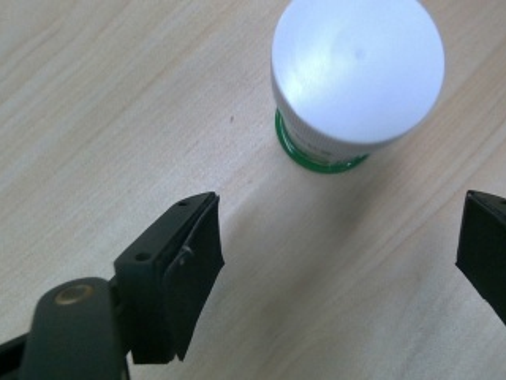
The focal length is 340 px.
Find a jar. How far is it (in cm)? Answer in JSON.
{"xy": [354, 78], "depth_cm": 7.6}
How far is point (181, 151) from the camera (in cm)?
12.5
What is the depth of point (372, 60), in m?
0.077
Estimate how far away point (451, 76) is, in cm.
13.7
